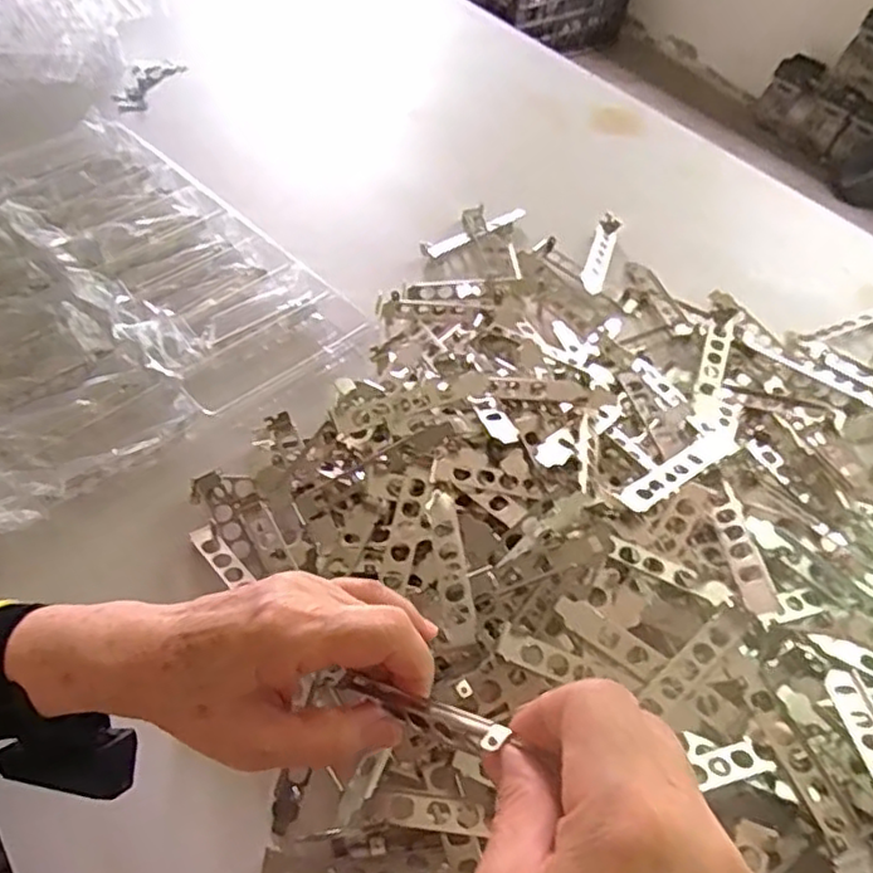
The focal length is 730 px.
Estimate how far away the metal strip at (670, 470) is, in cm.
50.4
